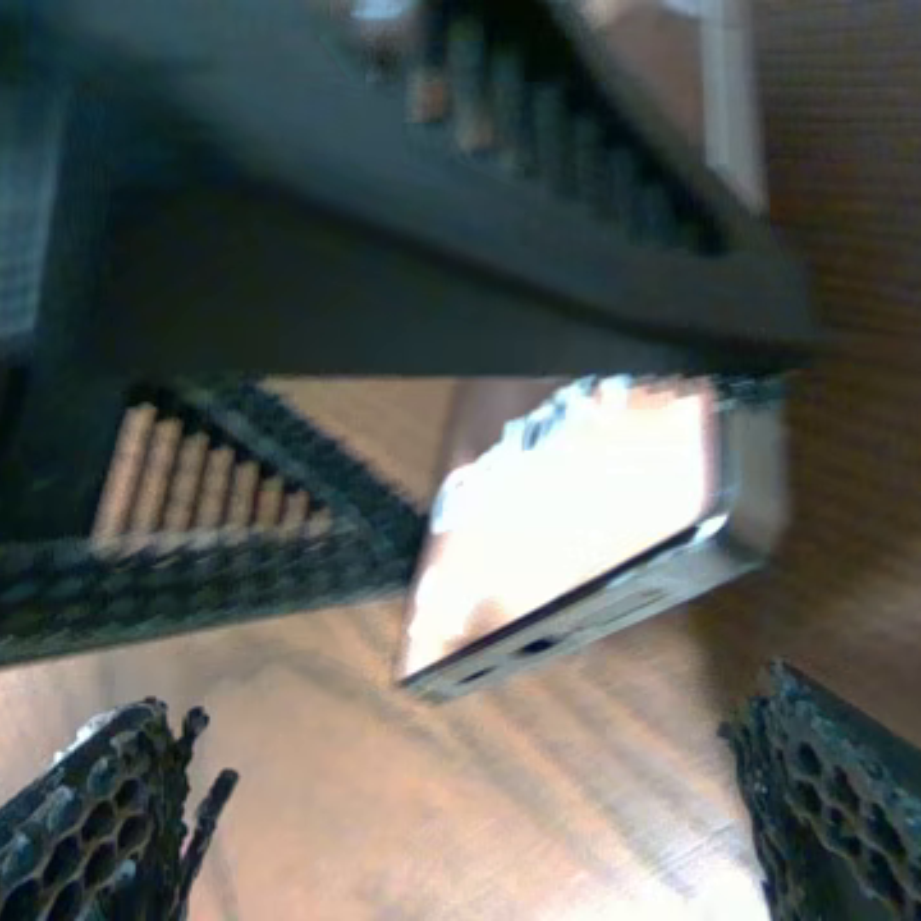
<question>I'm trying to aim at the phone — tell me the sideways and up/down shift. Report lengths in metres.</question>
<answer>0.021 metres to the right, then 0.024 metres up</answer>
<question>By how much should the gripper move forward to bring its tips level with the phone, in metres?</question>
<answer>0.017 metres</answer>
